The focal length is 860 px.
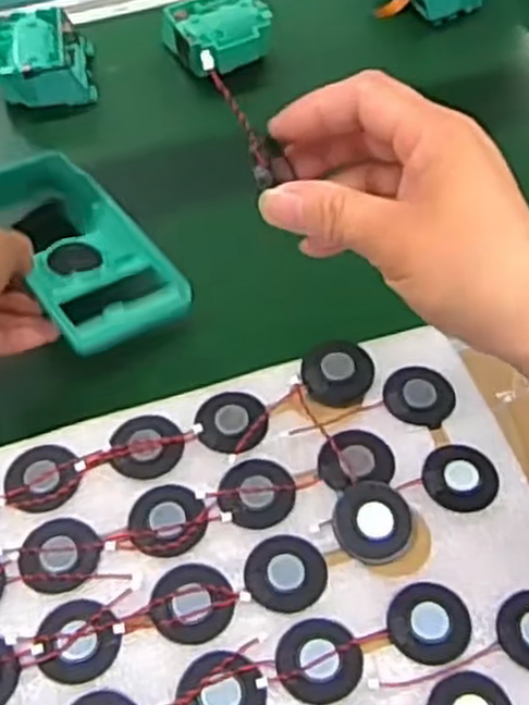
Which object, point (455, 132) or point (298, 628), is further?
point (298, 628)

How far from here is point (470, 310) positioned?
0.298 m

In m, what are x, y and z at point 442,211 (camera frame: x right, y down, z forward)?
(0.060, -0.047, 0.295)

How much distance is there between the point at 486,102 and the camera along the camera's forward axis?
818mm

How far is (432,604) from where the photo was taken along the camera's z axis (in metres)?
0.354

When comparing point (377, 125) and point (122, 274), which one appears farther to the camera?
point (122, 274)

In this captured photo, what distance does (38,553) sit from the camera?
369 millimetres

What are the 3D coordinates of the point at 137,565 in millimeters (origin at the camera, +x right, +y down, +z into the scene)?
(-54, 91, 364)

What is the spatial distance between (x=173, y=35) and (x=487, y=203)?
19.90 inches

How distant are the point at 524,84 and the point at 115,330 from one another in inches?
19.52

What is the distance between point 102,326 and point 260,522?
0.187 meters

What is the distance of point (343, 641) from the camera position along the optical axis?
34.6 centimetres

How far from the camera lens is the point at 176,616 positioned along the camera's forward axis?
352mm

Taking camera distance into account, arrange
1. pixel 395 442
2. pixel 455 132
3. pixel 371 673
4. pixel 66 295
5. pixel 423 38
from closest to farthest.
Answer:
pixel 455 132
pixel 371 673
pixel 395 442
pixel 66 295
pixel 423 38

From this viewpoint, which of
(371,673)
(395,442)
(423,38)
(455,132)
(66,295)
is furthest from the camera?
(423,38)

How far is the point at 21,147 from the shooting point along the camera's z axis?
703 millimetres

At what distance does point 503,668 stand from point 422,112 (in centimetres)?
21.9

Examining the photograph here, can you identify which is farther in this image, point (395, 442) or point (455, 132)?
point (395, 442)

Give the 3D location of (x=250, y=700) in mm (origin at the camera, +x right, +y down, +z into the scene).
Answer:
(-5, 137, 332)

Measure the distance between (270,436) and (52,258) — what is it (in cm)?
23.9

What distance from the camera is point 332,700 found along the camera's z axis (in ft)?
1.093

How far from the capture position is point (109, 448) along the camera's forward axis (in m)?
0.398

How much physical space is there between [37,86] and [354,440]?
464 millimetres
